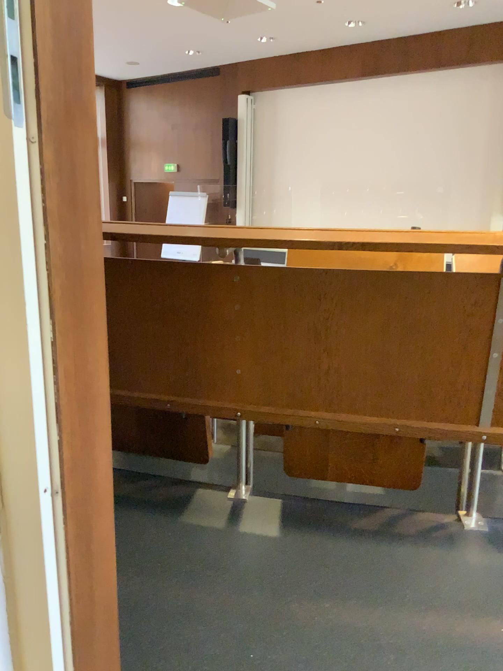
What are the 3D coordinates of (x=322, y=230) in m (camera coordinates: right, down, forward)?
(0.17, -0.23, 1.32)

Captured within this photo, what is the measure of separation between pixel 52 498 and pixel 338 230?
91 centimetres

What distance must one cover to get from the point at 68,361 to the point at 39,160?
0.22m

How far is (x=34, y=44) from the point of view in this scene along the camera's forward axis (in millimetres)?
547

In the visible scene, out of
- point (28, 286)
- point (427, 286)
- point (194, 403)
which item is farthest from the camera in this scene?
point (194, 403)

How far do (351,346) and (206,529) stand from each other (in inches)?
24.1

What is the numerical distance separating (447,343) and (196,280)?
0.68m

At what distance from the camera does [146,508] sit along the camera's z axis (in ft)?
5.09

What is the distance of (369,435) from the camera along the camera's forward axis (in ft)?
5.26

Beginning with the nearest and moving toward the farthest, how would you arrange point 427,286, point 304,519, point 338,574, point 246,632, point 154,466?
point 246,632 < point 338,574 < point 427,286 < point 304,519 < point 154,466

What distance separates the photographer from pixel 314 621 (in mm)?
1144

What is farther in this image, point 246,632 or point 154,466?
point 154,466

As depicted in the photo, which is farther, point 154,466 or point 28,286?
point 154,466

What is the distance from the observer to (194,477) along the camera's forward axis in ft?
7.03

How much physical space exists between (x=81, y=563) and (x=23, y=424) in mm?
222

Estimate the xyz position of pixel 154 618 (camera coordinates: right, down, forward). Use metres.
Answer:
(-0.20, 0.59, 1.14)

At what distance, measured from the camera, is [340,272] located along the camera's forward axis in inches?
55.6

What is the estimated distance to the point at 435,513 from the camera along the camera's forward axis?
5.22ft

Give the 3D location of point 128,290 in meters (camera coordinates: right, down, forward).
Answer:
(-0.35, -0.11, 1.58)

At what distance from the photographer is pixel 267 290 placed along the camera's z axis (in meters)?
1.47

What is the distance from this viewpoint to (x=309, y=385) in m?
1.52

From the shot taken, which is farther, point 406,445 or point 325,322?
point 406,445

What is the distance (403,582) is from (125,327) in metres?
0.98
